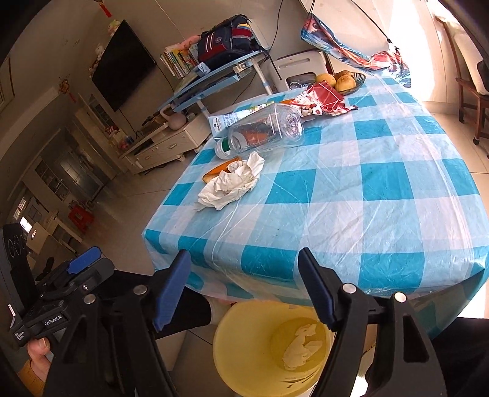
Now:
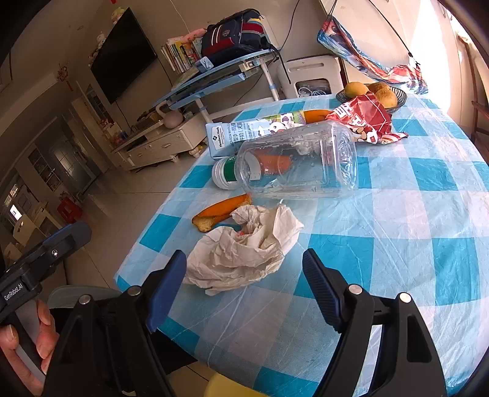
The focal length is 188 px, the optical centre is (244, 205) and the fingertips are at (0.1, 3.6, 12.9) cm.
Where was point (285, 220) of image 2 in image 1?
[254, 158]
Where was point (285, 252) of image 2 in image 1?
[255, 174]
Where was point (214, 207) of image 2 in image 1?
[216, 168]
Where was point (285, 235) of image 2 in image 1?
[254, 164]
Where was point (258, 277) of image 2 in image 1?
[242, 192]
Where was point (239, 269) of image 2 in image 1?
[231, 191]
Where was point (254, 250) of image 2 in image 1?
[238, 175]
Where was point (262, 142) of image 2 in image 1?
[240, 121]
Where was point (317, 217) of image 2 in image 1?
[282, 164]
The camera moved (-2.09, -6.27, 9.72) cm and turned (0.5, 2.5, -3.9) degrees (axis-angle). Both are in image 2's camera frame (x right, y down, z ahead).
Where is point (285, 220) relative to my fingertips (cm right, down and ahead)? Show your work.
In image 1: (254, 158)
Lens distortion: small
Without the rotation = (254, 158) rotated by (-0.5, -2.5, 3.9) degrees = (249, 160)
Disparity in y = 160 − 220 = -60 px
Pixels from centre = 160 − 205 = -45 px
Depth = (focal length × move down − pixels from centre × move ahead) / disparity = (188 × (-6.27) − (-45) × 9.72) / (-60) = (-1178.76 − (-437.4)) / (-60) = -741.36 / (-60) = 12.4 cm
Right of the camera = (x − centre x) × depth / focal length = (285 − 244) × 12.4 / 188 = 2.7 cm
Down from the camera = (y − centre y) × depth / focal length = (220 − 205) × 12.4 / 188 = 1.0 cm
From the fingertips = (right, down, depth) − fingertips = (2.7, 1.0, 12.4) − (0.1, 3.6, 12.9) = (2.6, -2.6, -0.5) cm
Would closing now pinch that exact spot? no
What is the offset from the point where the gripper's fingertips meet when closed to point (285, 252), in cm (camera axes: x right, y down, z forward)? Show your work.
In image 1: (255, 174)
Lens distortion: small
Without the rotation = (255, 174) rotated by (-0.5, -2.5, 3.9) degrees = (249, 176)
Disparity in y = 176 − 252 = -76 px
Pixels from centre = 176 − 205 = -29 px
Depth = (focal length × move down − pixels from centre × move ahead) / disparity = (188 × (-6.27) − (-29) × 9.72) / (-76) = (-1178.76 − (-281.88)) / (-76) = -896.88 / (-76) = 11.8 cm
Right of the camera ≈ 2.7 cm
Down from the camera ≈ 3.1 cm
From the fingertips = (right, down, depth) − fingertips = (2.7, 3.1, 11.8) − (0.1, 3.6, 12.9) = (2.6, -0.5, -1.1) cm
Would closing now pinch that exact spot? maybe
